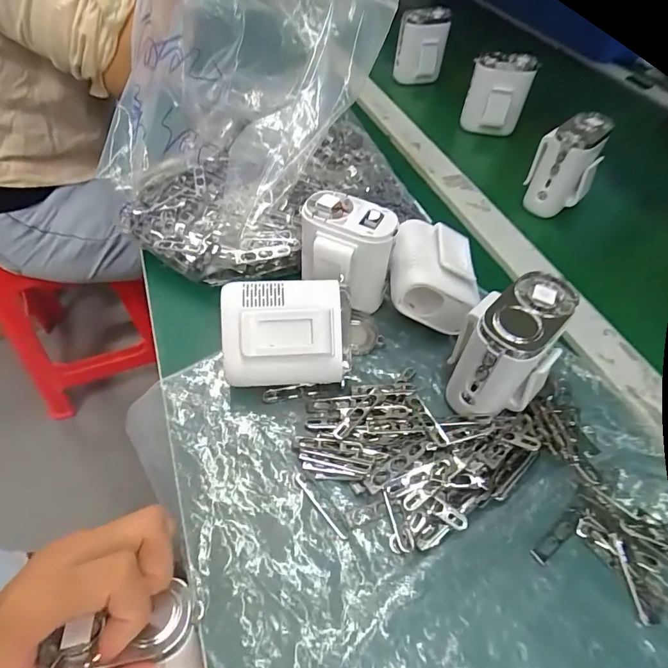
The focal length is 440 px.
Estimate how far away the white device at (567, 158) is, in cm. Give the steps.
Endpoints: (591, 111), (542, 218)
Physical span ~ 11.6 cm
Span in pixels = sqrt((591 - 542)**2 + (218 - 111)**2) = 118 px
Distance from the camera = focal length * physical span / span in pixels = 440 * 11.6 / 118 = 43.3 cm
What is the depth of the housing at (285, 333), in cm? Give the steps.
Endpoints: (221, 333), (348, 333)
Physical span ~ 8.4 cm
Span in pixels = 348 - 221 = 127 px
Distance from the camera = focal length * physical span / span in pixels = 440 * 8.4 / 127 = 29.1 cm
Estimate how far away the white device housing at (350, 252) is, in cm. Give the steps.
Endpoints: (353, 196), (353, 309)
Physical span ~ 8.2 cm
Span in pixels = 309 - 196 = 113 px
Distance from the camera = focal length * physical span / span in pixels = 440 * 8.2 / 113 = 31.9 cm
